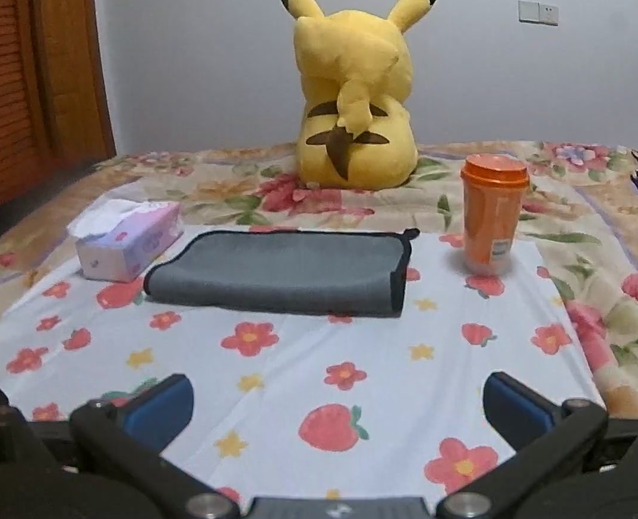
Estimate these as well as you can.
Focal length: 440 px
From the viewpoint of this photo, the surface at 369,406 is 0.34 meters away.
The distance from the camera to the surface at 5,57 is 0.78 meters.
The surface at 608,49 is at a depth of 1.38 meters.
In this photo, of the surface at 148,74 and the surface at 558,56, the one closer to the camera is the surface at 558,56.
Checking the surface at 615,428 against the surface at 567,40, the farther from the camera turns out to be the surface at 567,40.
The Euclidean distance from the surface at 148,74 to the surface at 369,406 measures 1.98 meters.
